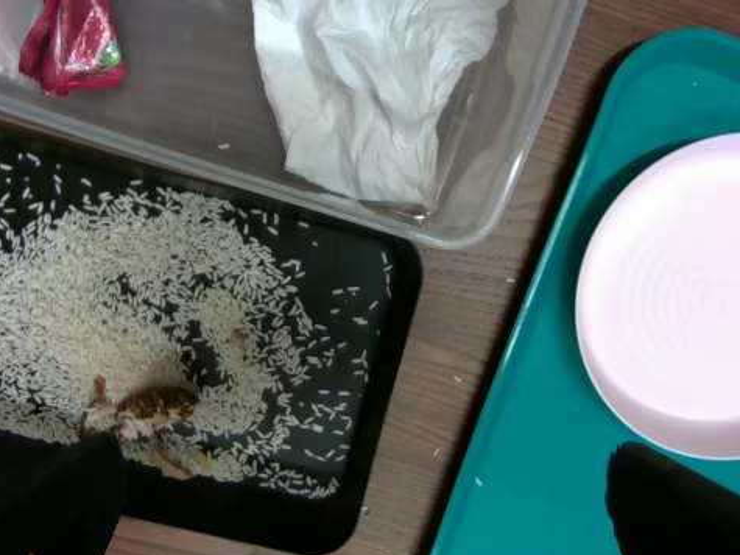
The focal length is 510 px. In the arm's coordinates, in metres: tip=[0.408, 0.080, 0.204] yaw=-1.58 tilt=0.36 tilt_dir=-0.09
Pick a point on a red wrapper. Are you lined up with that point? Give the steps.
Red wrapper: at (72, 55)
Spot straight below the gripper: (357, 306)
Error right in the picture ≈ -0.149 m
Error up in the picture ≈ 0.134 m
Picture right, in the arm's axes = (cos(yaw), sin(yaw)) = (cos(-1.58), sin(-1.58)) = (-0.009, -1.000)
Picture up, in the arm's axes = (-sin(yaw), cos(yaw)) = (1.000, -0.009)
Move = error right × picture right + error up × picture up = -0.149 × (-0.009, -1.000) + 0.134 × (1.000, -0.009) = (0.135, 0.148) m
New position = tip + move = (0.408, 0.080) + (0.135, 0.148) = (0.543, 0.228) m
Length of the move = √(0.135² + 0.148²) = 0.200 m
Lined up (within 0.02 m)? 0.200 ≥ 0.02, so no
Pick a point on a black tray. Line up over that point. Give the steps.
Black tray: at (245, 513)
Spot straight below the gripper: (357, 306)
Error right in the picture ≈ -0.069 m
Error up in the picture ≈ -0.132 m
Picture right, in the arm's axes = (cos(yaw), sin(yaw)) = (cos(-1.58), sin(-1.58)) = (-0.009, -1.000)
Picture up, in the arm's axes = (-sin(yaw), cos(yaw)) = (1.000, -0.009)
Move = error right × picture right + error up × picture up = -0.069 × (-0.009, -1.000) + (-0.132) × (1.000, -0.009) = (-0.131, 0.070) m
New position = tip + move = (0.408, 0.080) + (-0.131, 0.070) = (0.277, 0.150) m
Length of the move = √((-0.131)² + 0.070²) = 0.149 m
Lined up to begin with (within 0.02 m)? 0.149 ≥ 0.02, so no
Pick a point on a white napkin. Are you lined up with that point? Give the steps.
White napkin: at (365, 60)
Spot straight below the gripper: (357, 306)
Error right in the picture ≈ 0.003 m
Error up in the picture ≈ 0.130 m
Picture right, in the arm's axes = (cos(yaw), sin(yaw)) = (cos(-1.58), sin(-1.58)) = (-0.009, -1.000)
Picture up, in the arm's axes = (-sin(yaw), cos(yaw)) = (1.000, -0.009)
Move = error right × picture right + error up × picture up = 0.003 × (-0.009, -1.000) + 0.130 × (1.000, -0.009) = (0.130, -0.004) m
New position = tip + move = (0.408, 0.080) + (0.130, -0.004) = (0.538, 0.076) m
Length of the move = √(0.130² + (-0.004)²) = 0.130 m
Lined up (within 0.02 m)? 0.130 ≥ 0.02, so no
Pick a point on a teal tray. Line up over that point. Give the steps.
Teal tray: at (701, 86)
Spot straight below the gripper: (357, 306)
Error right in the picture ≈ 0.200 m
Error up in the picture ≈ 0.130 m
Picture right, in the arm's axes = (cos(yaw), sin(yaw)) = (cos(-1.58), sin(-1.58)) = (-0.009, -1.000)
Picture up, in the arm's axes = (-sin(yaw), cos(yaw)) = (1.000, -0.009)
Move = error right × picture right + error up × picture up = 0.200 × (-0.009, -1.000) + 0.130 × (1.000, -0.009) = (0.128, -0.201) m
New position = tip + move = (0.408, 0.080) + (0.128, -0.201) = (0.536, -0.121) m
Length of the move = √(0.128² + (-0.201)²) = 0.238 m
Lined up to begin with (within 0.02 m)? 0.238 ≥ 0.02, so no
